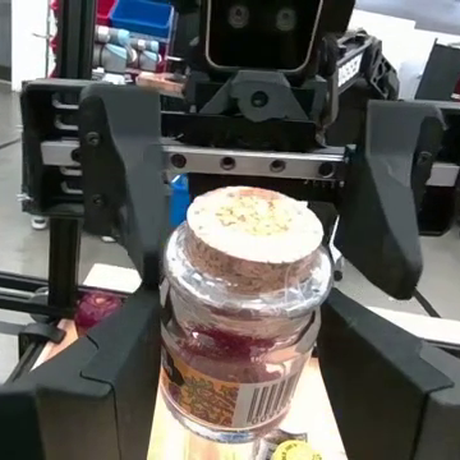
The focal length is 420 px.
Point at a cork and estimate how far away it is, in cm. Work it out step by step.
Position in the image: (254, 234)
Endpoints: (185, 240), (321, 240)
Span in pixels = 321 - 185 = 136 px
True span ≈ 3.0 cm
Distance = focal length × true span / span in pixels = 420 × 3.0 / 136 = 9.3 cm
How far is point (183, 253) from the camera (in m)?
0.09
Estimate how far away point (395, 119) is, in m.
0.15
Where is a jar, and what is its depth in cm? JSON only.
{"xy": [245, 288], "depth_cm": 8.6}
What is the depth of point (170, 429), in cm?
47.9
